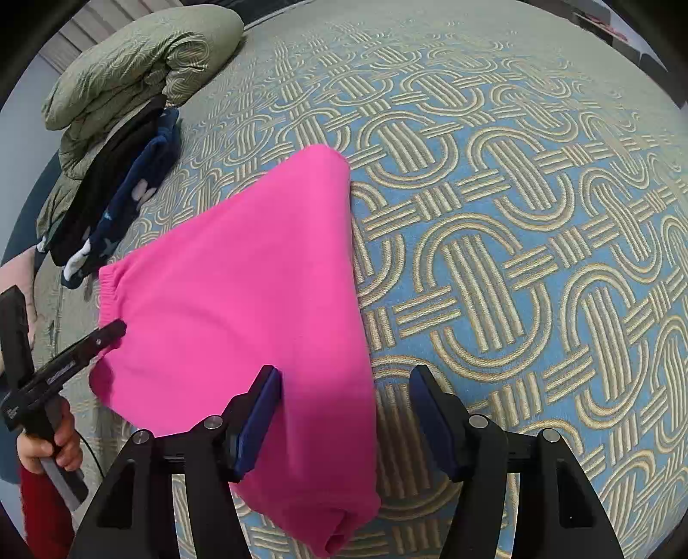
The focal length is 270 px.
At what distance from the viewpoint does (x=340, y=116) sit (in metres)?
0.19

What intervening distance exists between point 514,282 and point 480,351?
0.04 metres

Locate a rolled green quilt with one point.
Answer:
(142,65)

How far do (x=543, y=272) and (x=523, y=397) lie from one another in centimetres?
6.5

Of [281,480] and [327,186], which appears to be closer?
[281,480]

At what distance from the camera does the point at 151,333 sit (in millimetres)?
173

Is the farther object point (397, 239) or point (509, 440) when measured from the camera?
point (397, 239)

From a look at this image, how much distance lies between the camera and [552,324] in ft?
0.34

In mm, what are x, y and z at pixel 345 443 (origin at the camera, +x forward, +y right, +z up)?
(102, 0, -62)

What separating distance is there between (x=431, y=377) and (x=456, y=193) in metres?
0.11

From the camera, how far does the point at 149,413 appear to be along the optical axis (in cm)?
14.8

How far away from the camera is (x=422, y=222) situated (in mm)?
140

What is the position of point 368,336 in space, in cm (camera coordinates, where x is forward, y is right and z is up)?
(13.3, 1.2, -1.9)

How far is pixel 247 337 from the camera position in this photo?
140mm

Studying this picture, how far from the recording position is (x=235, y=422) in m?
0.07

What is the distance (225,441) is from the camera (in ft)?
0.22

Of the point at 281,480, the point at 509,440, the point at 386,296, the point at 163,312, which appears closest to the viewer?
the point at 509,440

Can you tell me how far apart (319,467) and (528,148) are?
226 mm
